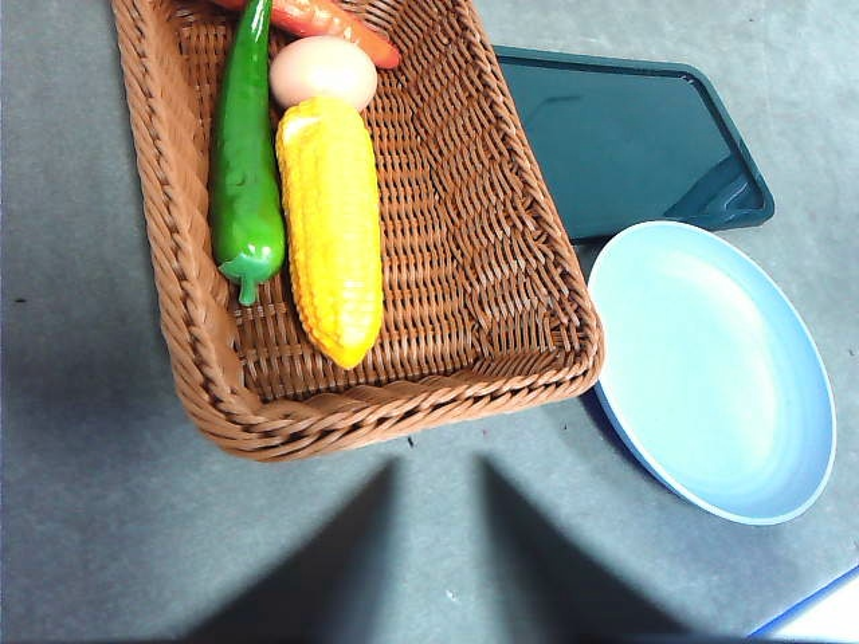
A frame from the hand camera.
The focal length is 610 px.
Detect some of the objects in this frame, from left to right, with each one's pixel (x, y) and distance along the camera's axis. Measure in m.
green chili pepper: [246, 215]; 0.271 m
beige egg: [313, 66]; 0.324 m
yellow corn cob: [325, 150]; 0.294 m
brown wicker basket: [489, 309]; 0.339 m
dark teal tray: [618, 144]; 0.478 m
light blue plate: [712, 377]; 0.412 m

